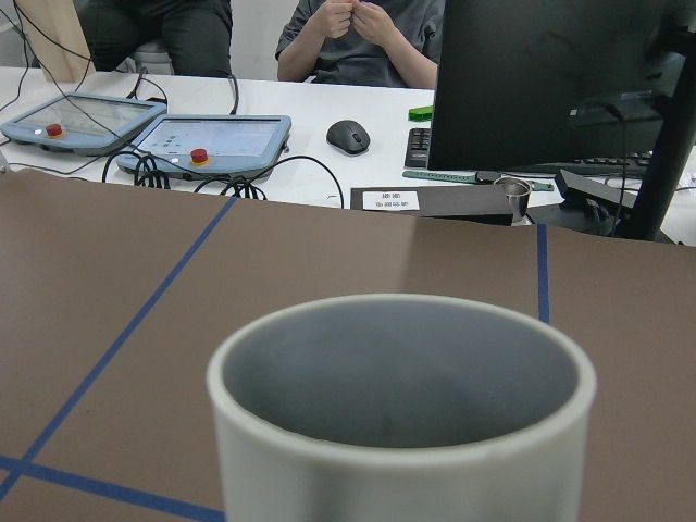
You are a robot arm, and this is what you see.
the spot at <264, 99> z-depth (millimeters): 1213
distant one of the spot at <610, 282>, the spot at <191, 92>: spot at <191, 92>
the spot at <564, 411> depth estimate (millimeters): 102
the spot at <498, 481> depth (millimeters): 93
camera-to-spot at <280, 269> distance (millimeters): 568
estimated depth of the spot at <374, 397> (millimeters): 153
